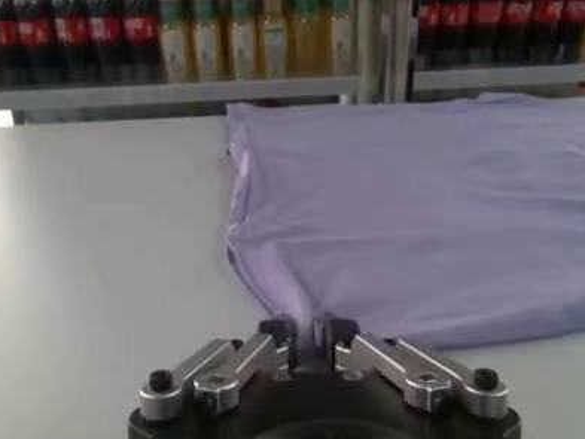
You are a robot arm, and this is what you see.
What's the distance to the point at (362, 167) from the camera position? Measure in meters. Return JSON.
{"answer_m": 0.433}
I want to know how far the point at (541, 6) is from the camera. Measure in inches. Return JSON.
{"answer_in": 42.9}
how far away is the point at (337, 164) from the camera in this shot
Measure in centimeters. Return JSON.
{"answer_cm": 43.7}
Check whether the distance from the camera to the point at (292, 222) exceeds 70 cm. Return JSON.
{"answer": false}
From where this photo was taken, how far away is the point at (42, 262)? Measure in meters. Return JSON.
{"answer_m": 0.304}
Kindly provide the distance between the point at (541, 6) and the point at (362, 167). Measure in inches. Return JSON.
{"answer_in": 36.3}
